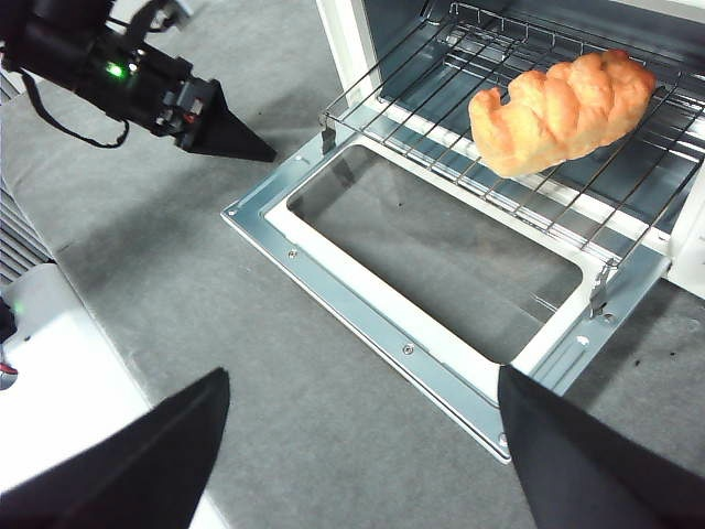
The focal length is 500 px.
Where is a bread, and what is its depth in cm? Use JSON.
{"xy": [568, 110], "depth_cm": 29.2}
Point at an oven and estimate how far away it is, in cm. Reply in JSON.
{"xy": [464, 270], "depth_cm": 38.6}
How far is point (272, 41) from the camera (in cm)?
61.8
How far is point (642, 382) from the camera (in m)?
0.31
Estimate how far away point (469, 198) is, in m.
0.39
